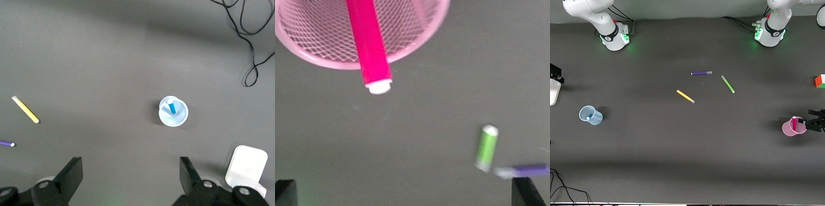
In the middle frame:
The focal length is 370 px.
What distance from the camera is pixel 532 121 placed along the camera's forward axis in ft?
1.828

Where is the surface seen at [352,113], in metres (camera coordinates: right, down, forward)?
(-0.067, 0.011, 0.418)

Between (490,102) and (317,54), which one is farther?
(490,102)

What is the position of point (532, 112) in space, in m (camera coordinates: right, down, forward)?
(0.176, 0.013, 0.533)

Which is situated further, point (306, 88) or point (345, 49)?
point (306, 88)

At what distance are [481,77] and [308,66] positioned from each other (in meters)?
0.195

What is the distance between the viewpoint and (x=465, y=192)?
744 millimetres

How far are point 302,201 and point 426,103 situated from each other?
27.2cm

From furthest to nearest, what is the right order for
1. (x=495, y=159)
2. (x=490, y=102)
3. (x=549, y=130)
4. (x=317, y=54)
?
(x=495, y=159) > (x=549, y=130) > (x=490, y=102) > (x=317, y=54)

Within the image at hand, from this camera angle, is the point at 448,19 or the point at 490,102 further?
the point at 490,102

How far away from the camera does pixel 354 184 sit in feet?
1.888

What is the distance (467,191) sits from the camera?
0.741 metres

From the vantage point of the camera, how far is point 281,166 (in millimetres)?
475

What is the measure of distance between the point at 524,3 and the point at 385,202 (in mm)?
454

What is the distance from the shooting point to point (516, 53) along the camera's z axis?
0.402 meters

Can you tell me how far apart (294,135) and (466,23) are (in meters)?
0.231

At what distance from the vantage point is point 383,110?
1.407ft

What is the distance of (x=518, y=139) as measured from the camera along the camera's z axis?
60.1cm

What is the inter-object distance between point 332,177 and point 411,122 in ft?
0.500

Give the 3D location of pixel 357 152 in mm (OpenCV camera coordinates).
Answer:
(-72, 64, 496)

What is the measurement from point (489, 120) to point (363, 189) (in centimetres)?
23.0

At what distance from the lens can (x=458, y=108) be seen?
46.8 centimetres

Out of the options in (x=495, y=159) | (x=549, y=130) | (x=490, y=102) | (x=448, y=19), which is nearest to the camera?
(x=448, y=19)
